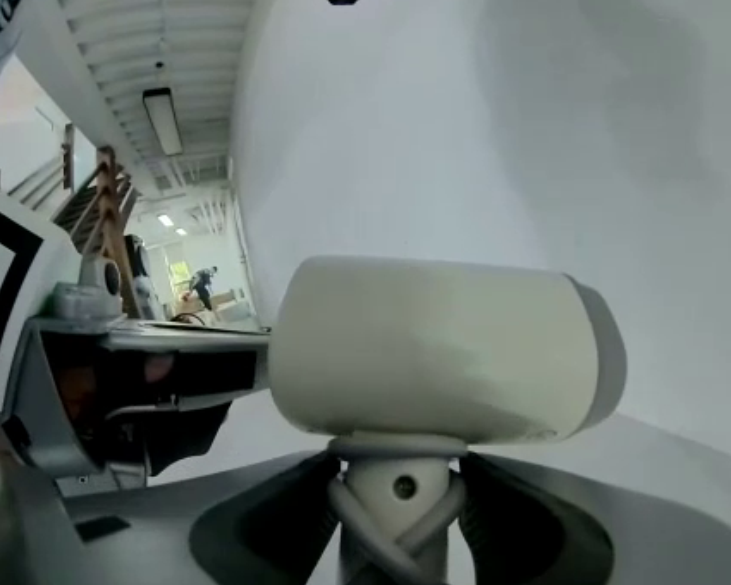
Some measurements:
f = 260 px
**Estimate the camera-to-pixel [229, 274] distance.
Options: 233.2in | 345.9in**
233.2in

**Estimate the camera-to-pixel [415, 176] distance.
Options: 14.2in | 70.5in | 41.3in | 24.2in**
14.2in

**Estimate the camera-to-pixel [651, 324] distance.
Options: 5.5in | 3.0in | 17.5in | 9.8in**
5.5in

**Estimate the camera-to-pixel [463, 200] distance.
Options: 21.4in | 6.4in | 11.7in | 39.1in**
11.7in

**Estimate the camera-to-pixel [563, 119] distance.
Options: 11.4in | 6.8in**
6.8in

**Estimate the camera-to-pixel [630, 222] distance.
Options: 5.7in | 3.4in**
5.7in

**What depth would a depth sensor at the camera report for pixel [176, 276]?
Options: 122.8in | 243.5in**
243.5in

